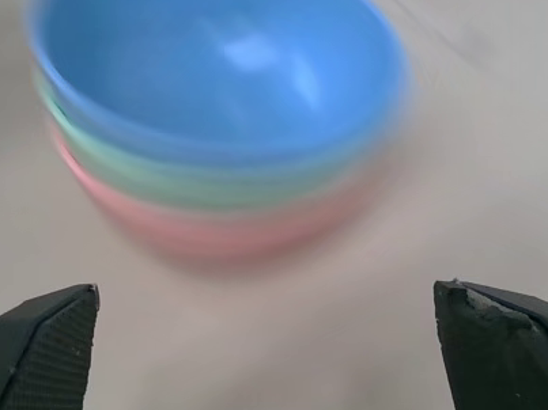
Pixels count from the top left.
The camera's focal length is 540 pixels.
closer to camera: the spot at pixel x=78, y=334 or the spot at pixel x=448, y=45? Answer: spot at pixel x=78, y=334
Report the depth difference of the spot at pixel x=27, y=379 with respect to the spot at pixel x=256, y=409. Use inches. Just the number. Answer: -4.9
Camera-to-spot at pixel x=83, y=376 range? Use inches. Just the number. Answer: 3.5
